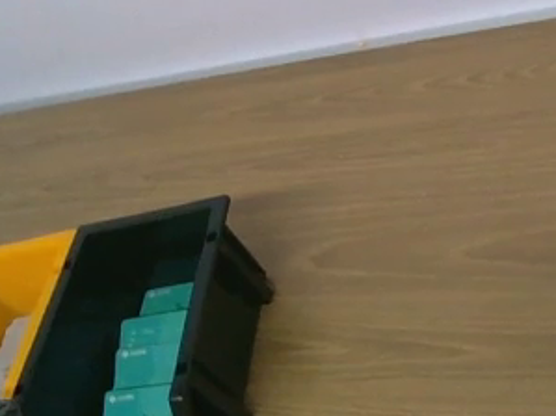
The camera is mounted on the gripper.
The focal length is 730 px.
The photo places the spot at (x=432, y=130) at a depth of 544 millimetres.
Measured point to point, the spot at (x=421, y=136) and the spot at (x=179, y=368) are 256 millimetres apart.
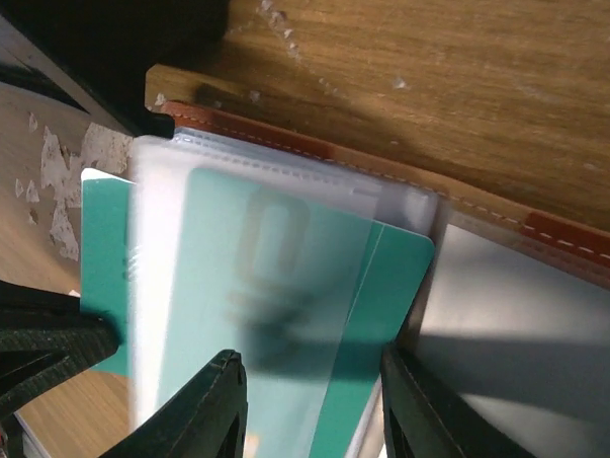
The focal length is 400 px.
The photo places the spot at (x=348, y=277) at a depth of 91 millimetres.
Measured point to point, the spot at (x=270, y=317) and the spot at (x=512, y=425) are 60 millimetres apart.
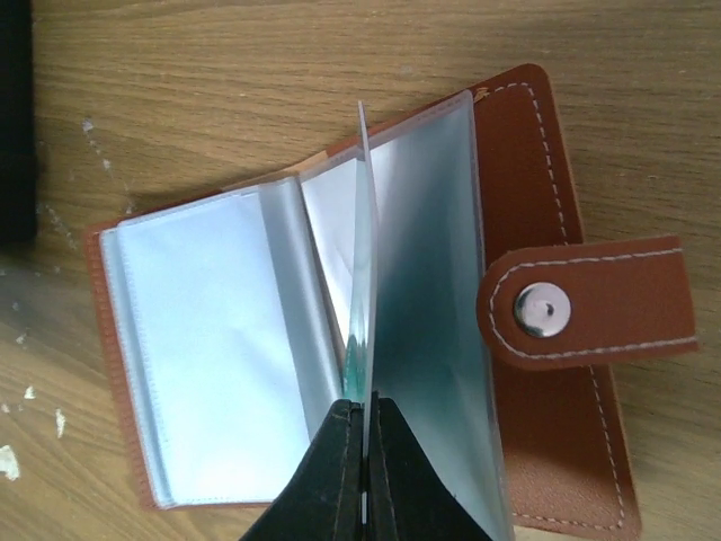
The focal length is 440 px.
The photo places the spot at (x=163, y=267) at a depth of 140 millimetres.
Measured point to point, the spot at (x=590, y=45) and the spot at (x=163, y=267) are 133 millimetres apart.
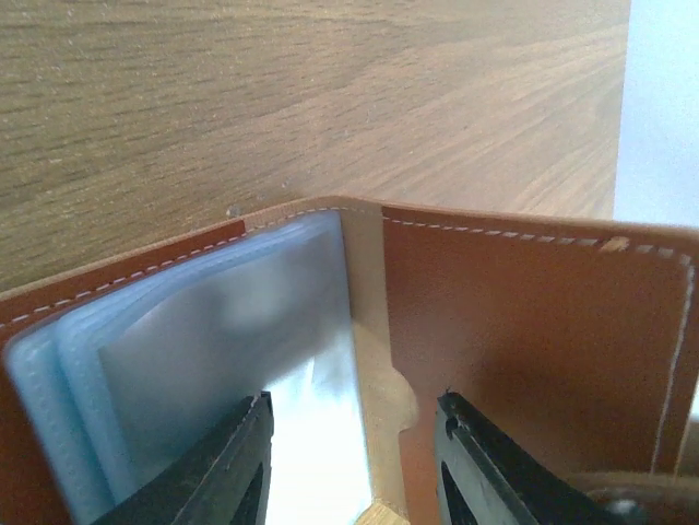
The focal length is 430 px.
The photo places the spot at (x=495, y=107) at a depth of 177 millimetres.
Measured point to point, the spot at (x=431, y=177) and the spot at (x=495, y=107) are 55 millimetres apart.
